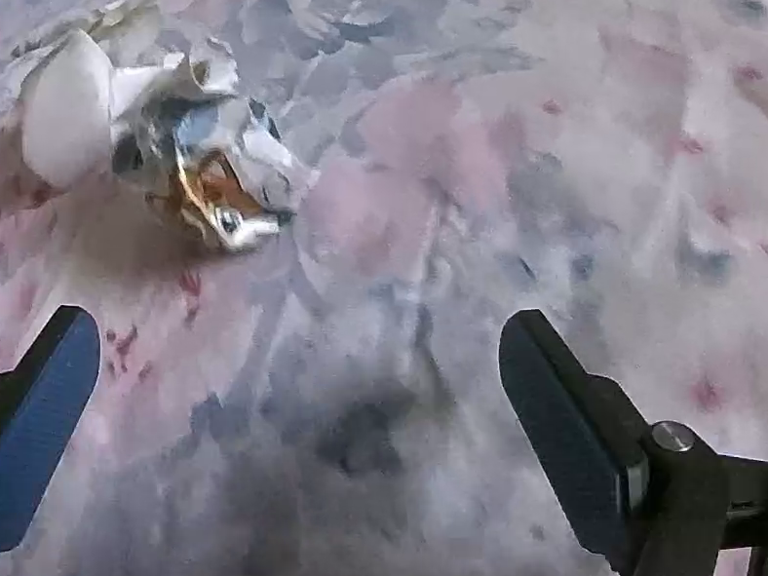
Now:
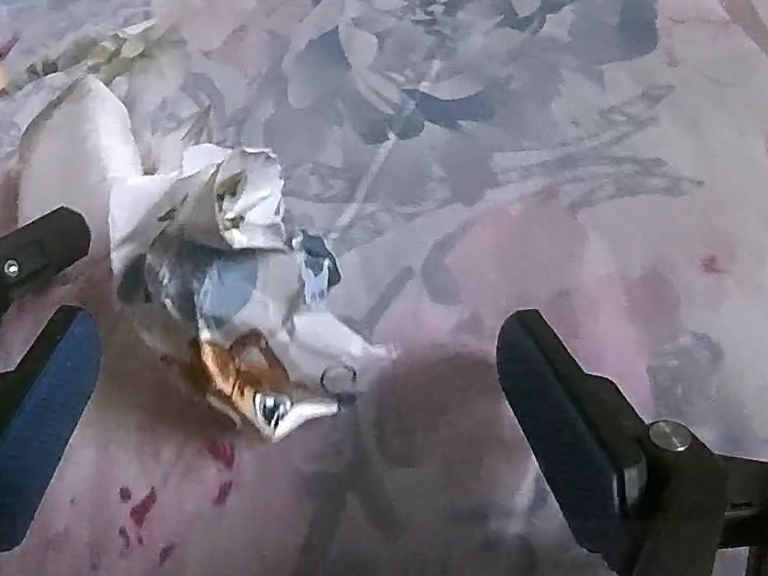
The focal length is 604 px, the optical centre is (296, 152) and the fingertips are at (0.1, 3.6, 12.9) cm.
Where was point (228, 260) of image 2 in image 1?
[197, 108]
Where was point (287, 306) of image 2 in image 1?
[239, 130]
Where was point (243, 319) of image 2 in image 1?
[208, 143]
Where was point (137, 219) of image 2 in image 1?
[131, 98]
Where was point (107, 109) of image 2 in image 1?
[96, 55]
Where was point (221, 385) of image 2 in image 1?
[192, 198]
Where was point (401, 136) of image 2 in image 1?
[327, 52]
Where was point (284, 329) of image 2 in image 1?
[236, 145]
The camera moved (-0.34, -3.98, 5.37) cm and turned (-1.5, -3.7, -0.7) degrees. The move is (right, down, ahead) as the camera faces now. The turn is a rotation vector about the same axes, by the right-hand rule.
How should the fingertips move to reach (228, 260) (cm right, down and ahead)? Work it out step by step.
Match in image 1: (197, 108)
Lens distortion: small
With the camera's turn undone = (197, 108) rotated by (1.5, 3.7, 0.7) degrees = (237, 92)
Parallax in y = 92 - 260 = -168 px
Pixels from centre = 92 - 152 = -60 px
Depth = (focal length * move down - pixels from centre * move ahead) / parallax = (604 * (-3.98) - (-60) * 5.37) / (-168) = (-2403.92 - (-322.2)) / (-168) = -2081.72 / (-168) = 12.4 cm
Right of the camera = (x - centre x) * depth / focal length = (228 - 296) * 12.4 / 604 = -1.4 cm
Down from the camera = (y - centre y) * depth / focal length = (260 - 152) * 12.4 / 604 = 2.2 cm
Offset = (right, down, depth) - fingertips = (-1.4, 2.2, 12.4) - (0.1, 3.6, 12.9) = (-1.5, -1.4, -0.5) cm
Between the fingers? maybe
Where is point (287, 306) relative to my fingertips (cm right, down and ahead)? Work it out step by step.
Match in image 1: (239, 130)
Lens distortion: small
With the camera's turn undone = (239, 130) rotated by (1.5, 3.7, 0.7) degrees = (278, 114)
Parallax in y = 114 - 306 = -192 px
Pixels from centre = 114 - 152 = -38 px
Depth = (focal length * move down - pixels from centre * move ahead) / parallax = (604 * (-3.98) - (-38) * 5.37) / (-192) = (-2403.92 - (-204.06)) / (-192) = -2199.86 / (-192) = 11.5 cm
Right of the camera = (x - centre x) * depth / focal length = (287 - 296) * 11.5 / 604 = -0.2 cm
Down from the camera = (y - centre y) * depth / focal length = (306 - 152) * 11.5 / 604 = 2.9 cm
Offset = (right, down, depth) - fingertips = (-0.2, 2.9, 11.5) - (0.1, 3.6, 12.9) = (-0.3, -0.7, -1.4) cm
Between the fingers? yes
